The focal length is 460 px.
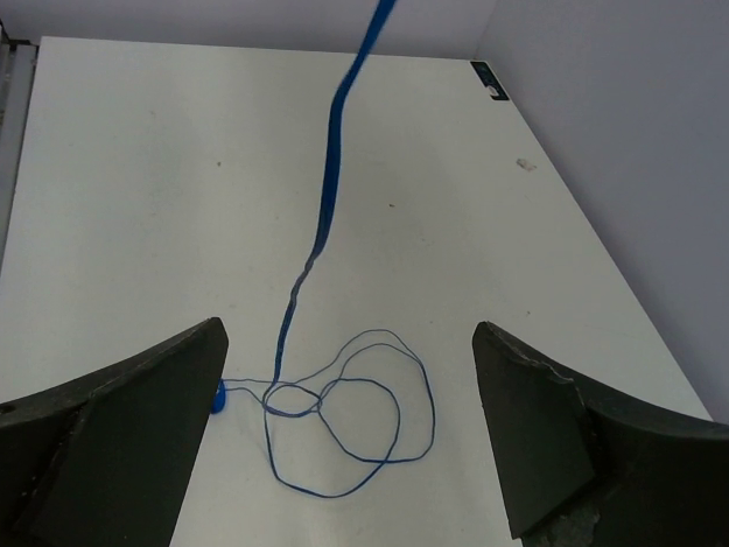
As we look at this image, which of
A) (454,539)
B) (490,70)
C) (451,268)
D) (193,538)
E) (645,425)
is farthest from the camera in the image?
(490,70)

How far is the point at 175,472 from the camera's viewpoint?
0.113m

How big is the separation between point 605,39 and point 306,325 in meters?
0.544

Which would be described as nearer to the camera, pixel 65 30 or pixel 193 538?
pixel 193 538

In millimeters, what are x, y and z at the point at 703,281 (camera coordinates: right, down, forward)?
(385, 9, 508)

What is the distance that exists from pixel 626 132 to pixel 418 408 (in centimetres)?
45.1

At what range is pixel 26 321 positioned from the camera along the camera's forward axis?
0.404m

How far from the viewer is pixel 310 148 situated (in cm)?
60.7

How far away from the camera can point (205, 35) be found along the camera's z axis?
0.705 m

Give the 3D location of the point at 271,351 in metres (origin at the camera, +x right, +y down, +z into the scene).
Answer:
(-0.089, 0.075, 0.438)

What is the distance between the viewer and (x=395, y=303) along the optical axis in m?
0.499

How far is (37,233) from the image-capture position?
17.91 inches

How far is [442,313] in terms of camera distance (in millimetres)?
505

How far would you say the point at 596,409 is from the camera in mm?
79

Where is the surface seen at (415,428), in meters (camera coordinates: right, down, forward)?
(0.048, 0.146, 0.425)

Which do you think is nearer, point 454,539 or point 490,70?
point 454,539

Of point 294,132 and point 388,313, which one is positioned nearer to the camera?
point 388,313

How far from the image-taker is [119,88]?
1.949ft

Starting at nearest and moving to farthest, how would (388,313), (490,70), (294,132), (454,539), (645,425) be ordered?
(645,425) < (454,539) < (388,313) < (294,132) < (490,70)

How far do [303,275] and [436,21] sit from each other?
560 mm

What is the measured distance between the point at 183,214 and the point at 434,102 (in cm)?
43.5

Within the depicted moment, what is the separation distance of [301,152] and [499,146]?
12.16 inches

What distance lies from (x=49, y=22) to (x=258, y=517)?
70.5 cm
